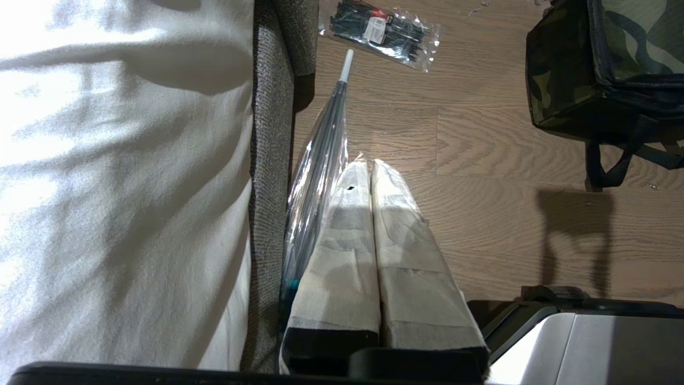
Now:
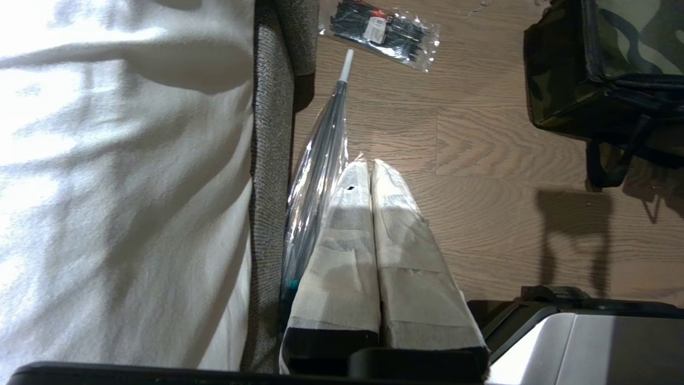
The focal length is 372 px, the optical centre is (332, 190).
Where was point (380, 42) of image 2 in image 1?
[380, 42]
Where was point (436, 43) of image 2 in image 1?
[436, 43]
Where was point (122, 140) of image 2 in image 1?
[121, 141]
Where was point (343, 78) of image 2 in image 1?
[343, 78]
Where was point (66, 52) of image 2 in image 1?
[65, 54]
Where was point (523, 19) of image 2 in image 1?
[523, 19]
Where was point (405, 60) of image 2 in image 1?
[405, 60]
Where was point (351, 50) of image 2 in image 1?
[351, 50]
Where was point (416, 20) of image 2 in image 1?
[416, 20]
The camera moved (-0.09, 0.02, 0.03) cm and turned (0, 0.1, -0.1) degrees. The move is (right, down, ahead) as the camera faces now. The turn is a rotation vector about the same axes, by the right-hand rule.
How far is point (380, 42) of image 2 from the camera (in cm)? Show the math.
Match in image 1: (380, 42)
Lens distortion: small
Without the rotation = (380, 42) rotated by (0, -0.1, 0.1) degrees = (380, 42)
Disparity in x = 380 - 380 = 0 px, too small to triangulate
Depth by eye ≈ 70.7 cm
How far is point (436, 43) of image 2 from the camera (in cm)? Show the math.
Match in image 1: (436, 43)
Lens distortion: small
Without the rotation = (436, 43) rotated by (0, -0.1, 0.1) degrees = (436, 43)
Disparity in x = 436 - 436 = 0 px, too small to triangulate
Depth by eye ≈ 70.6 cm
